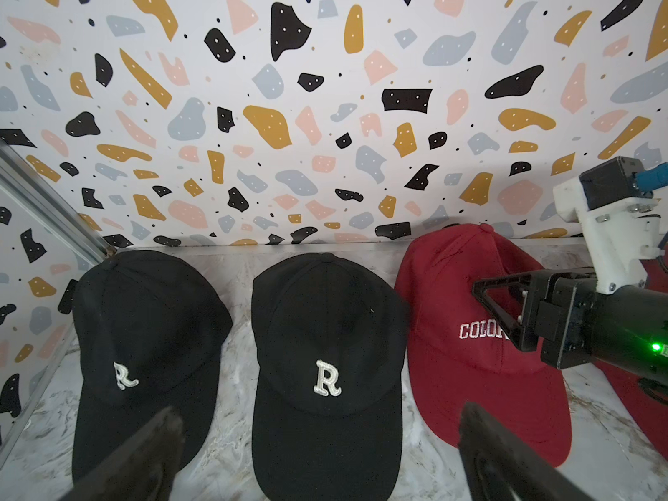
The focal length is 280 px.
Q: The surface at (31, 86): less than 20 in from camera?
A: yes
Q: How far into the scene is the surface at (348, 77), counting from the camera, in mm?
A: 297 mm
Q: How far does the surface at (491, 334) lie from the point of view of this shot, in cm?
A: 28.9 cm
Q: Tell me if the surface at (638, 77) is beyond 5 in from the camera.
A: yes
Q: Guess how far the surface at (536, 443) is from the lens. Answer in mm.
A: 274 mm
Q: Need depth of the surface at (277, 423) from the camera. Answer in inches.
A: 11.4 in
